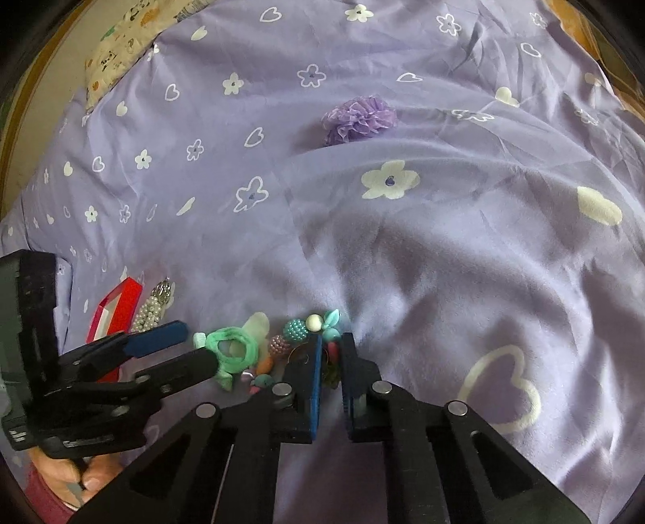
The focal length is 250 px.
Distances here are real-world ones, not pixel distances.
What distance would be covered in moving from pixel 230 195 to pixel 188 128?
0.259m

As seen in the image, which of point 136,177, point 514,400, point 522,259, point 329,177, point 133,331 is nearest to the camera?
point 514,400

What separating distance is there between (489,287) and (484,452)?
73mm

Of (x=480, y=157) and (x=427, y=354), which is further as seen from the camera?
(x=480, y=157)

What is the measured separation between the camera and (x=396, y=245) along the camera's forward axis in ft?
0.423

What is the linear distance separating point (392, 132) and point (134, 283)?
37.1cm

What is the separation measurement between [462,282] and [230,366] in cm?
13.3

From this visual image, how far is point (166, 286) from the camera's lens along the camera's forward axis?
0.771ft

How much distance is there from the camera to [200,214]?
0.270m

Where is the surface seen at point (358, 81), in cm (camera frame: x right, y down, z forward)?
(4.5, -28.6, 27.9)

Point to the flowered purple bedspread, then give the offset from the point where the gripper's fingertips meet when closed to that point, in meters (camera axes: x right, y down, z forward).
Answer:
[403, 250], offset (0.039, -0.050, -0.003)

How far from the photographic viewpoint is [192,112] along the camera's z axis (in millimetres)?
338

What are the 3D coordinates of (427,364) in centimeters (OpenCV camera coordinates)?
(4.3, 3.8, 9.7)

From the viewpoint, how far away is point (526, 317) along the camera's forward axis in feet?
0.272

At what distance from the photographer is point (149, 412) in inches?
3.28

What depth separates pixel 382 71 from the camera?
10.56 inches

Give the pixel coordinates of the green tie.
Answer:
(232, 349)

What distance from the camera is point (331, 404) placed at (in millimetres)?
105

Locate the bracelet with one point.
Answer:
(298, 337)

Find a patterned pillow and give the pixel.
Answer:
(121, 53)

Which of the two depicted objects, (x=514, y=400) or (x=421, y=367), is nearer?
(x=514, y=400)
